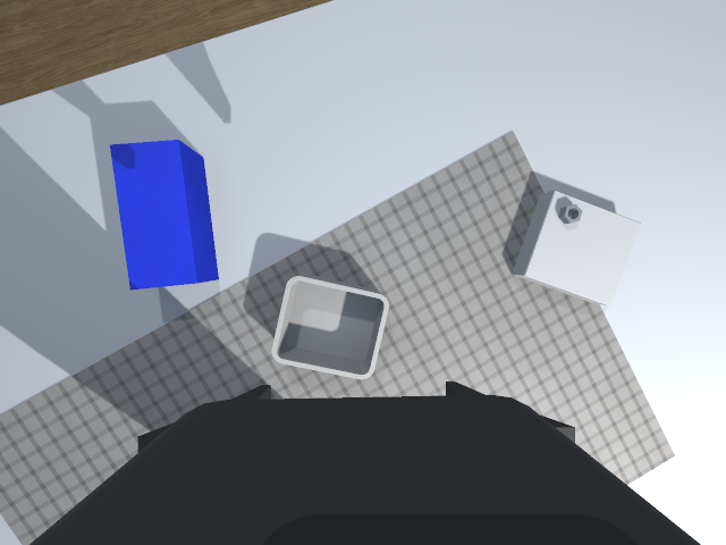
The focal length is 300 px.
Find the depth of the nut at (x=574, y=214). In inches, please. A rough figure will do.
11 inches.
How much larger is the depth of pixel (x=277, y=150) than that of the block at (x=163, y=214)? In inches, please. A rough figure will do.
Estimated 2 inches.
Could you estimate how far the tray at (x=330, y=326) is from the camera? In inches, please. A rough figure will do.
About 12 inches from the camera.
